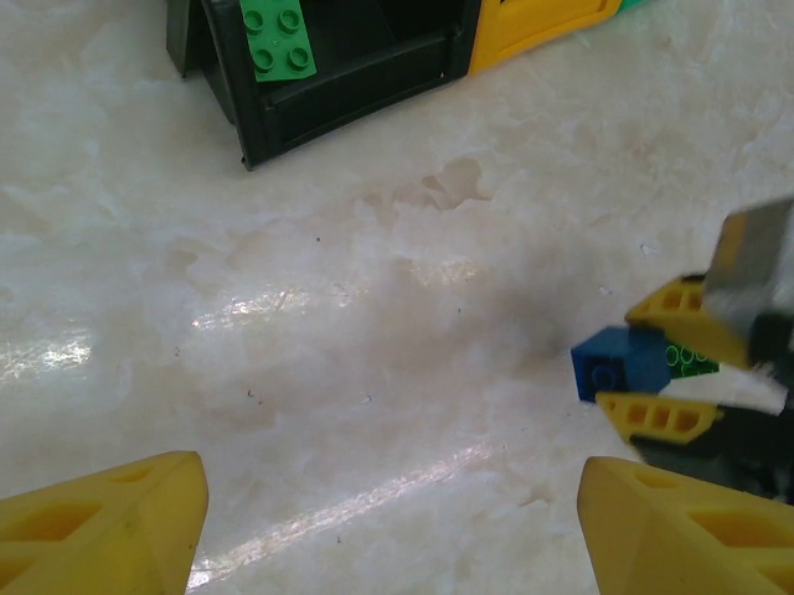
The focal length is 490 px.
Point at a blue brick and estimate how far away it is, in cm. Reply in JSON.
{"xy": [622, 360], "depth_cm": 23.8}
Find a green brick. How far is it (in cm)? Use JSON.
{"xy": [279, 46], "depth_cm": 20.9}
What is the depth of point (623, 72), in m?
0.33
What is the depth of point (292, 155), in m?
0.23
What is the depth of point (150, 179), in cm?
20.7
